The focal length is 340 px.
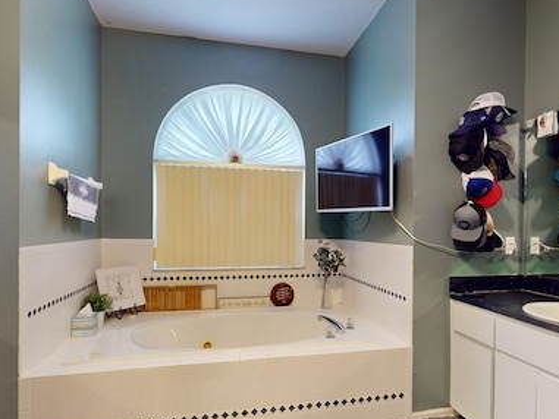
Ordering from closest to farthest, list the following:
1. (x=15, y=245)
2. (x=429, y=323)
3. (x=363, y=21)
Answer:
(x=15, y=245), (x=429, y=323), (x=363, y=21)

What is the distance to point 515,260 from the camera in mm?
2145

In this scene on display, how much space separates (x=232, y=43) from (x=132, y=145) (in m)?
1.23

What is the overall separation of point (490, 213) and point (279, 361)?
5.30 ft

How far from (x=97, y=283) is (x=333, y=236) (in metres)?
1.99

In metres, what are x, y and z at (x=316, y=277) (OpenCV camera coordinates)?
(0.35, 0.64, 3.13)

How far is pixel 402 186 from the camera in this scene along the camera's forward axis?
222 cm

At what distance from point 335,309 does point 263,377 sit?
1237mm

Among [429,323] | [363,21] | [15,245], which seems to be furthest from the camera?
[363,21]

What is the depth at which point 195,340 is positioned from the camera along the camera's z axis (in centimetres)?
269

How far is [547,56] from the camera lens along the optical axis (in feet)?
6.90

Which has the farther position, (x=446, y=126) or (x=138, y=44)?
(x=138, y=44)

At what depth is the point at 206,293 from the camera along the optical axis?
2959mm

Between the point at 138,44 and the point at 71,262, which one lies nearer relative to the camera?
the point at 71,262

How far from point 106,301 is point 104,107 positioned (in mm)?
1536

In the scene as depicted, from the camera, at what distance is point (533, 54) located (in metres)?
2.20

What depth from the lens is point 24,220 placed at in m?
1.71

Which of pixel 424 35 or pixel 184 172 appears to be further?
pixel 184 172

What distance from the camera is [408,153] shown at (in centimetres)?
214

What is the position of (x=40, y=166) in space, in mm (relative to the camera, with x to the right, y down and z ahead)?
(-1232, -216, 1884)

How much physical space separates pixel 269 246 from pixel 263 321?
2.17 ft

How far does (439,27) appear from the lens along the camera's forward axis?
2.15 m

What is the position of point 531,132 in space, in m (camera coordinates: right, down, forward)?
(1.63, -0.49, 2.15)
